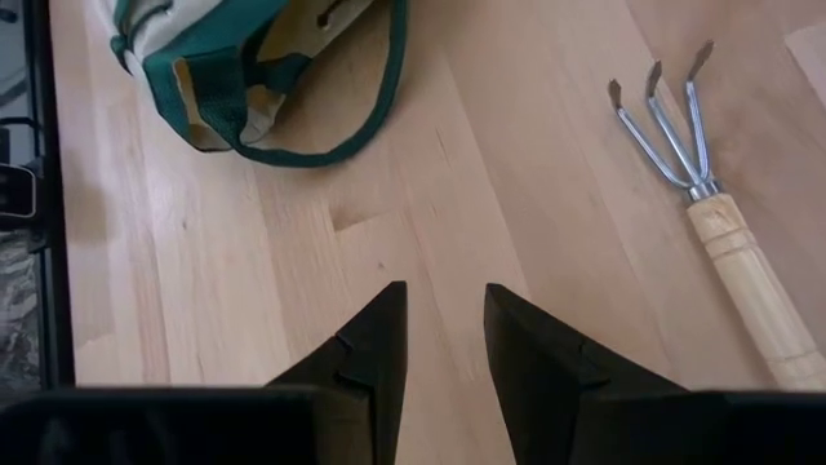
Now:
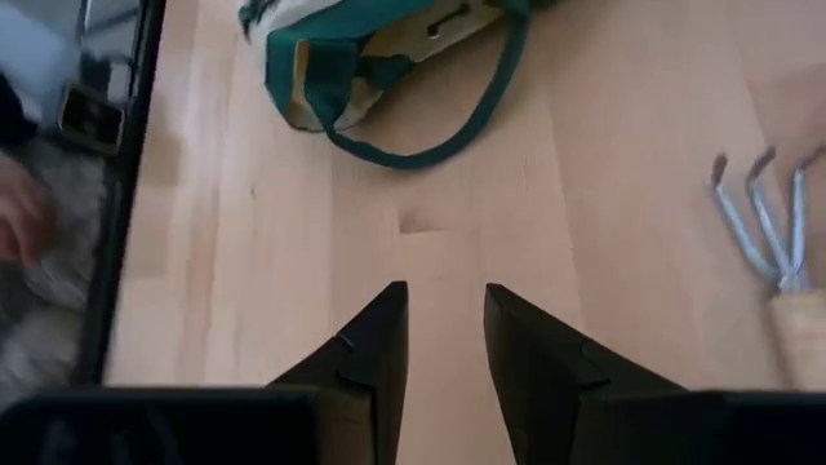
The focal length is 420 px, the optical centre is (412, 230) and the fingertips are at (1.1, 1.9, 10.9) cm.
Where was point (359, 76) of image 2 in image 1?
[256, 84]
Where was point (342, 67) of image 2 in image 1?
[230, 79]
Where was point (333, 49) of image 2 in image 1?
[214, 63]
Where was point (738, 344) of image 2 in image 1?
[667, 261]
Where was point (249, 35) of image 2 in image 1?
[128, 66]
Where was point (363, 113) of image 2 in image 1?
[272, 119]
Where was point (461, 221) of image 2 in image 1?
[390, 205]
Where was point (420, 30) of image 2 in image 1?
[310, 23]
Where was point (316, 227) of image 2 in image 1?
[254, 245]
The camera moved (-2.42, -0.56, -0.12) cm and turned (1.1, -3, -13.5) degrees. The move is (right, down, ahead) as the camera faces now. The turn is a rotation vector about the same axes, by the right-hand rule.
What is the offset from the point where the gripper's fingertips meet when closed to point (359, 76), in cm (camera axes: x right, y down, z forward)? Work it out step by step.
Match in image 1: (256, 84)
Lens distortion: small
With the camera's turn undone = (256, 84) rotated by (-1.1, 3, 13.5) degrees = (318, 66)
Disparity in x = 318 - 359 = -41 px
Pixels from centre = 318 - 412 = -94 px
Depth = (focal length · move right - pixels from centre · move ahead) / disparity = (420 · (-2.42) - (-94) · (-0.12)) / (-41) = (-1016.4 - 11.28) / (-41) = -1027.68 / (-41) = 25.1 cm
Right of the camera = (x - centre x) · depth / focal length = (359 - 412) · 25.1 / 420 = -3.2 cm
Down from the camera = (y - centre y) · depth / focal length = (76 - 230) · 25.1 / 420 = -9.2 cm
From the fingertips = (right, down, depth) - fingertips = (-3.2, -9.2, 25.1) - (1.1, 1.9, 10.9) = (-4.3, -11.1, 14.2) cm
Between the fingers? no
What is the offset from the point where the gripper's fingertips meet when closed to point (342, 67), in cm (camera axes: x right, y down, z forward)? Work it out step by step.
Match in image 1: (230, 79)
Lens distortion: small
With the camera's turn undone = (230, 79) rotated by (-1.1, 3, 13.5) degrees = (295, 56)
Disparity in x = 295 - 342 = -47 px
Pixels from centre = 295 - 412 = -117 px
Depth = (focal length · move right - pixels from centre · move ahead) / disparity = (420 · (-2.42) - (-117) · (-0.12)) / (-47) = (-1016.4 - 14.04) / (-47) = -1030.44 / (-47) = 21.9 cm
Right of the camera = (x - centre x) · depth / focal length = (342 - 412) · 21.9 / 420 = -3.6 cm
Down from the camera = (y - centre y) · depth / focal length = (67 - 230) · 21.9 / 420 = -8.5 cm
From the fingertips = (right, down, depth) - fingertips = (-3.6, -8.5, 21.9) - (1.1, 1.9, 10.9) = (-4.7, -10.4, 11.0) cm
Between the fingers? no
